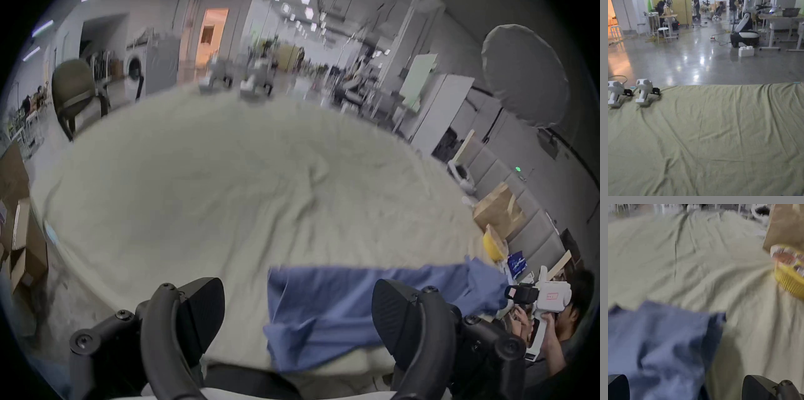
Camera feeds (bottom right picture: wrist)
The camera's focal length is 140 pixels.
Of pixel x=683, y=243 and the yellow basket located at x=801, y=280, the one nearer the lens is the yellow basket located at x=801, y=280.
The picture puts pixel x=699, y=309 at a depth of 250 mm.
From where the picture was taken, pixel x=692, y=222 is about 628 mm away.
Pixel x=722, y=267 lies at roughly 346 mm from the camera.
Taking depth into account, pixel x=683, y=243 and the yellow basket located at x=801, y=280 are 364 mm apart.
